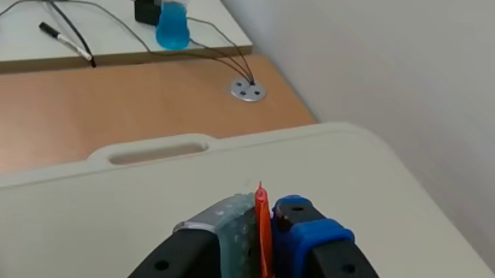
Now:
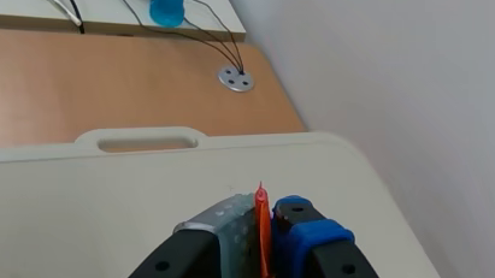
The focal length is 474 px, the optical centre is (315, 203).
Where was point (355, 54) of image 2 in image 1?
[361, 45]
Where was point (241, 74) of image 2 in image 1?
[252, 84]
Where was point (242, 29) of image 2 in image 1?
[248, 42]
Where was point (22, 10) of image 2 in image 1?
[35, 53]
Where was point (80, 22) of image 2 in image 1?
[90, 56]
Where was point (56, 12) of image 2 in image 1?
[67, 51]
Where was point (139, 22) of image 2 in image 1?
[147, 49]
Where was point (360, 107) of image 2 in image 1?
[374, 97]
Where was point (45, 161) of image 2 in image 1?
[57, 181]
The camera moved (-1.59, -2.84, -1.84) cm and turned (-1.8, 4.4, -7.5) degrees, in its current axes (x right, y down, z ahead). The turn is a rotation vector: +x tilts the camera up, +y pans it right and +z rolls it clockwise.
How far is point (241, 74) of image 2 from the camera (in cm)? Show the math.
Same point in image 1: (252, 84)
Lens distortion: small
With the camera's turn undone = (252, 84) rotated by (1.8, -4.4, 7.5) degrees = (231, 57)
Parallax in y = 57 − 74 = -17 px
Pixels from centre = 57 − 203 = -146 px
Depth = (focal length × move down − pixels from centre × move ahead) ÷ parallax = (474 × (-2.84) − (-146) × (-1.84)) ÷ (-17) = (-1346.16 − 268.64) ÷ (-17) = -1614.8 ÷ (-17) = 95.0 cm
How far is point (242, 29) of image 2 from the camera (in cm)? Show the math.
Same point in image 1: (248, 42)
Lens distortion: small
With the camera's turn undone = (248, 42) rotated by (1.8, -4.4, 7.5) degrees = (233, 13)
Parallax in y = 13 − 29 = -16 px
Pixels from centre = 13 − 203 = -190 px
Depth = (focal length × move down − pixels from centre × move ahead) ÷ parallax = (474 × (-2.84) − (-190) × (-1.84)) ÷ (-16) = (-1346.16 − 349.6) ÷ (-16) = -1695.76 ÷ (-16) = 106.0 cm
